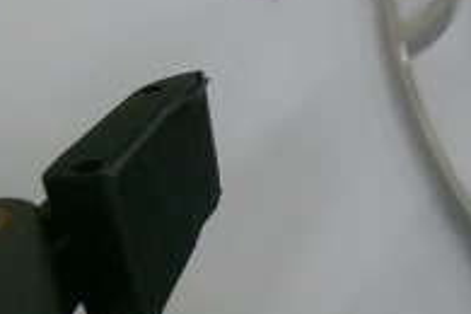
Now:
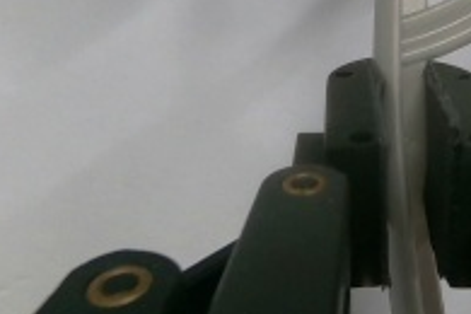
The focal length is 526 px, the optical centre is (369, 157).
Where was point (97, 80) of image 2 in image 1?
[219, 22]
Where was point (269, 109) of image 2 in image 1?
[306, 29]
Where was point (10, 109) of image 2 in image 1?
[181, 37]
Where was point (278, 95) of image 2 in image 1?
[310, 22]
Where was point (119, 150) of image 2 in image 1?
[235, 51]
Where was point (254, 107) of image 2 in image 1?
[298, 28]
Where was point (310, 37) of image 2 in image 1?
out of view
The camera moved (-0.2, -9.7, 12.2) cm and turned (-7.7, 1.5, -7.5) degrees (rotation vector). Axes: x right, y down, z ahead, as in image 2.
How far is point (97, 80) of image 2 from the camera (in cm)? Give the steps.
Match in image 1: (219, 22)
Lens distortion: small
Corrected for the turn = (219, 22) rotated by (7.7, -1.5, 7.5) degrees = (221, -79)
Shift in y = -79 - 80 = -159 px
Pixels from centre = -79 - 157 = -236 px
Depth = (focal length × move down - pixels from centre × move ahead) / shift = (526 × (-9.7) - (-236) × 12.2) / (-159) = (-5102.2 - (-2879.2)) / (-159) = -2223 / (-159) = 14.0 cm
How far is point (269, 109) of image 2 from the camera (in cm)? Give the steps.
Match in image 1: (306, 29)
Lens distortion: small
Corrected for the turn = (306, 29) rotated by (7.7, -1.5, 7.5) degrees = (312, -58)
Shift in y = -58 - 109 = -167 px
Pixels from centre = -58 - 157 = -215 px
Depth = (focal length × move down - pixels from centre × move ahead) / shift = (526 × (-9.7) - (-215) × 12.2) / (-167) = (-5102.2 - (-2623)) / (-167) = -2479.2 / (-167) = 14.8 cm
